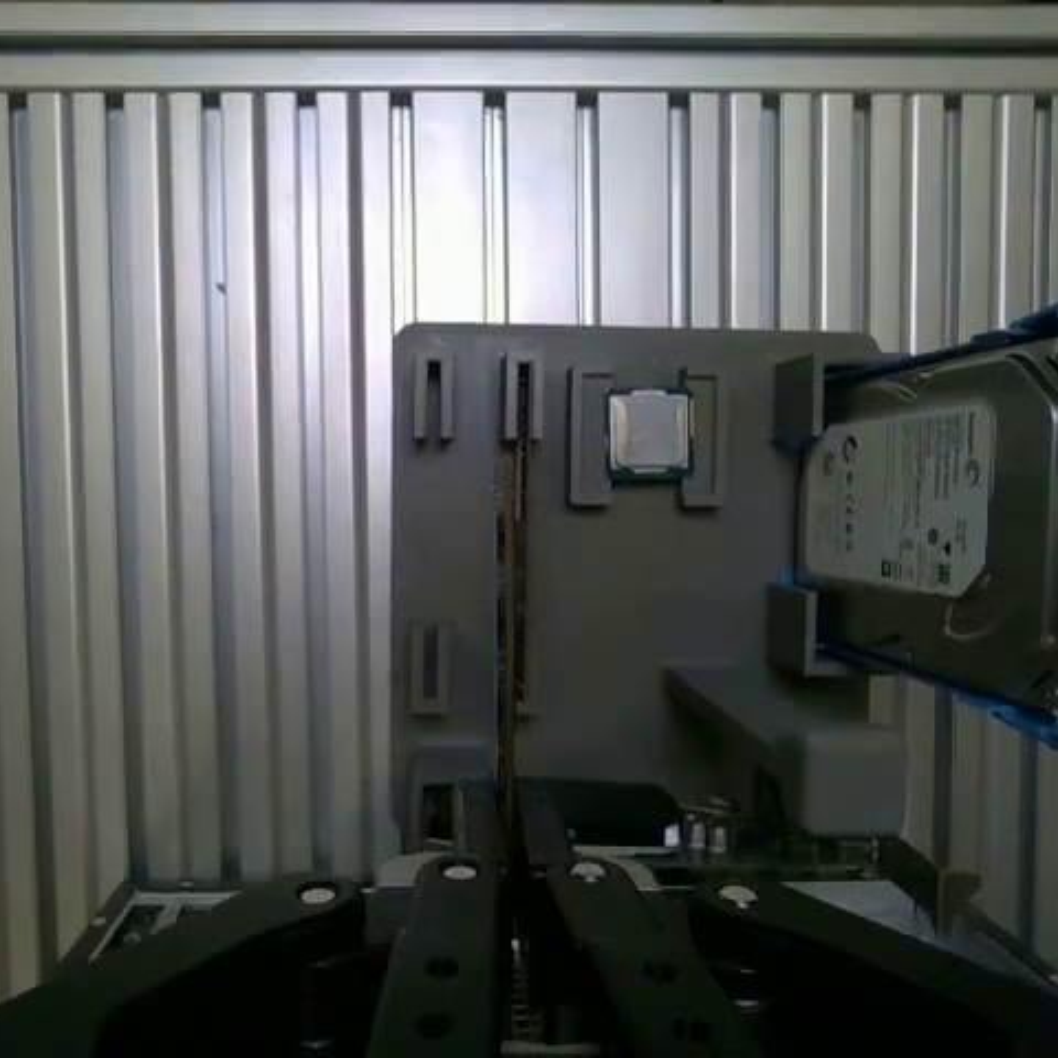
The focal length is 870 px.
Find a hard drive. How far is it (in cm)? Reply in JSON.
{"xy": [962, 549], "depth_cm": 26.1}
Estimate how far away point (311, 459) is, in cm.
36.7
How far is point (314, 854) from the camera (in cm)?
37.8
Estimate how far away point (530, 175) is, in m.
0.364
